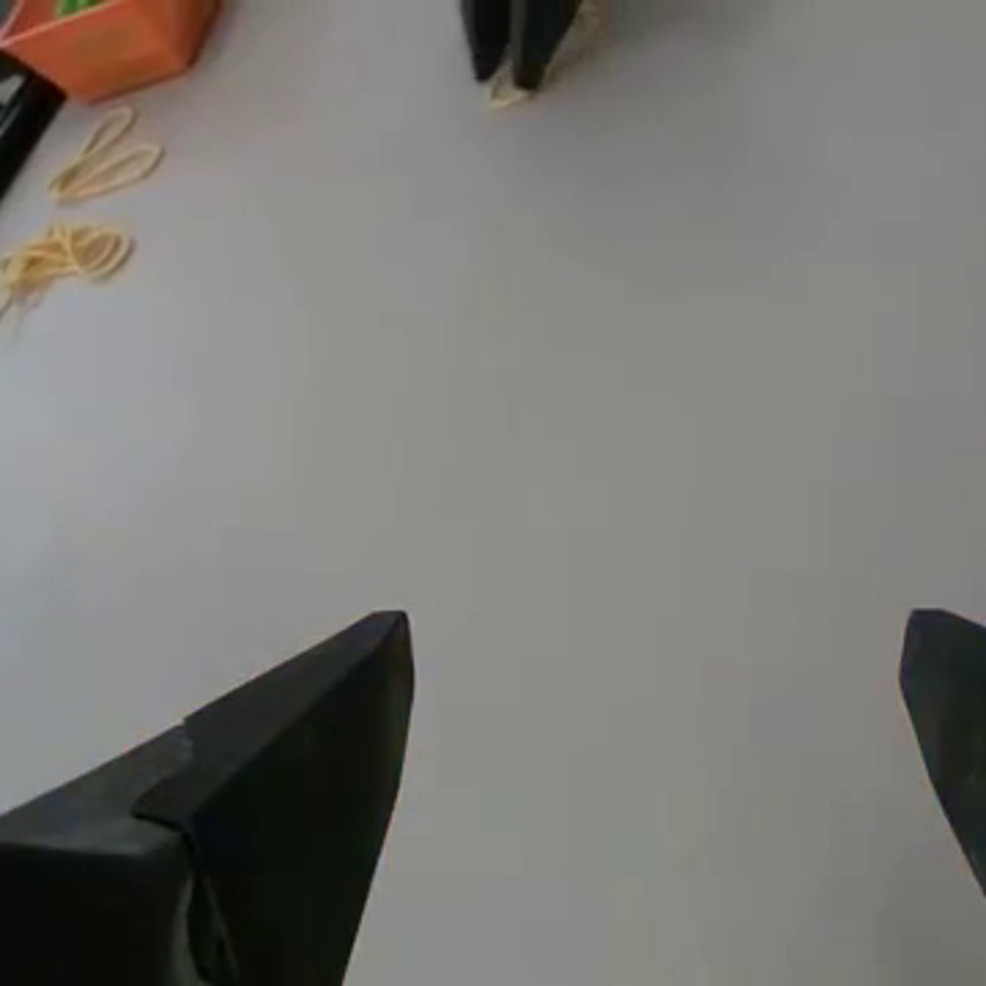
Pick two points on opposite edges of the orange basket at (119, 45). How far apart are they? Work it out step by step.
Real span ≈ 11.7 cm
Edges: (4, 50), (198, 50)
Span in the image = 198 - 4 = 194 px
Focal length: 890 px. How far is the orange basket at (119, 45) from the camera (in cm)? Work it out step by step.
Depth = focal length × real span / span in the image = 890 × 11.7 / 194 = 53.7 cm
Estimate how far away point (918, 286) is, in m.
0.295
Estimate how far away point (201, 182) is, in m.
0.489
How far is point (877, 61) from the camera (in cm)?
35.3
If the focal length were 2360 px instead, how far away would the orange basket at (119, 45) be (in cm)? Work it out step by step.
Depth = focal length × real span / span in the image = 2360 × 11.7 / 194 = 142.3 cm
